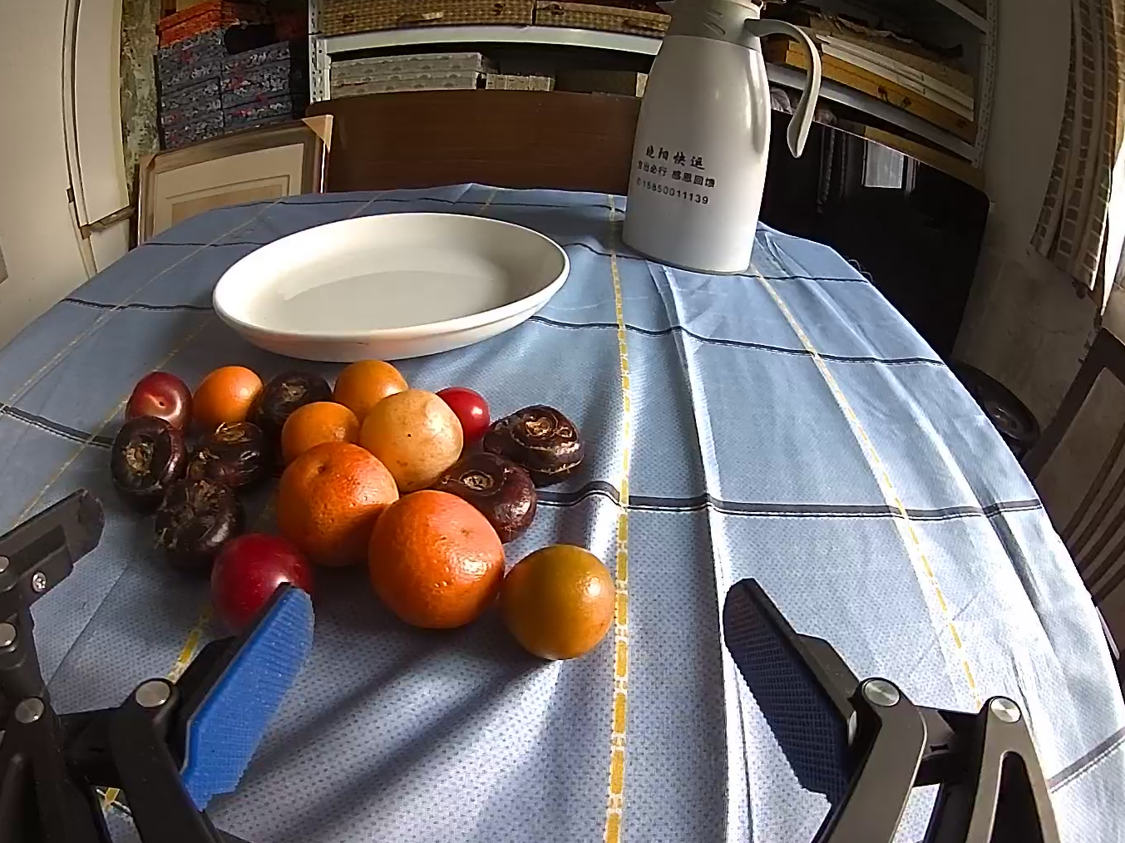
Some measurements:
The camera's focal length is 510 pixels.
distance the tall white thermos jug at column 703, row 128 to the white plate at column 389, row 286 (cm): 31.3
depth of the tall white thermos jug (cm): 37.8
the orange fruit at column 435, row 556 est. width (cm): 4.3
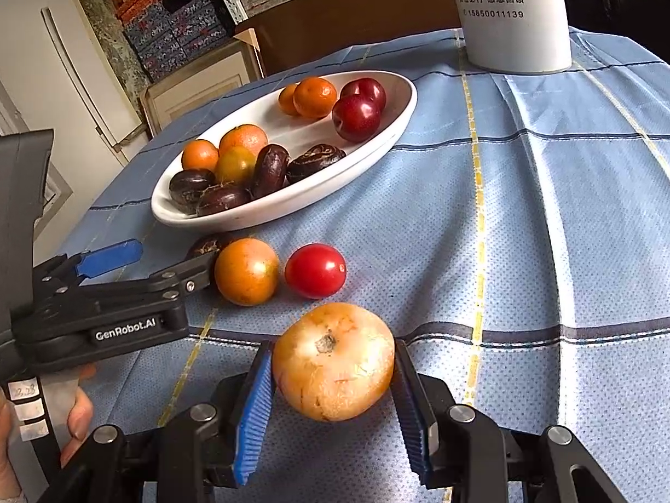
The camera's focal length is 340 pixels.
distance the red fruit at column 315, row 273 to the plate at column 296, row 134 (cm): 21.1
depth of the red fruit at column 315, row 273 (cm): 16.5
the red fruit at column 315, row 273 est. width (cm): 2.9
